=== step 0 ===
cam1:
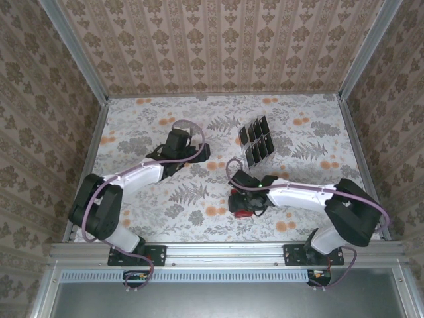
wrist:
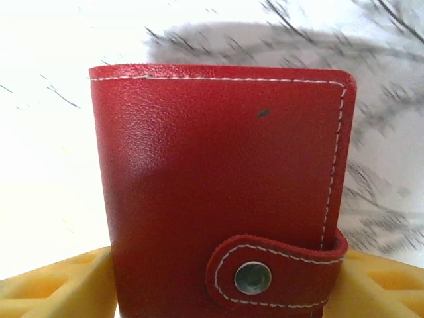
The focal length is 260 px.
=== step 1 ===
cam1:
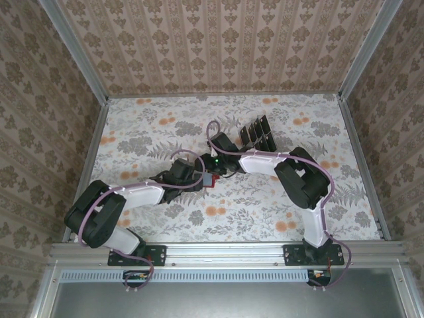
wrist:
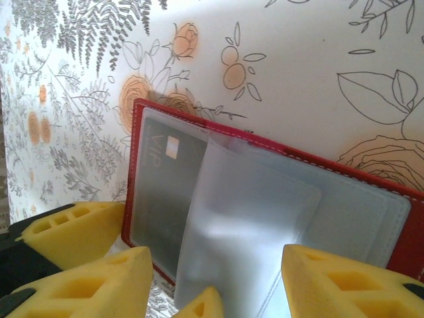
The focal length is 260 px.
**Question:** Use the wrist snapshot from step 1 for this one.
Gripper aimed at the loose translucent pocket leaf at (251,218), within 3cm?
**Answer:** yes

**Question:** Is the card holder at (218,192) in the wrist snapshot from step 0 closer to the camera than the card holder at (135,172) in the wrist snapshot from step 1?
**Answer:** yes

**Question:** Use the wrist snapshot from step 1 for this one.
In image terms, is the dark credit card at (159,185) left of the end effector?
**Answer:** yes

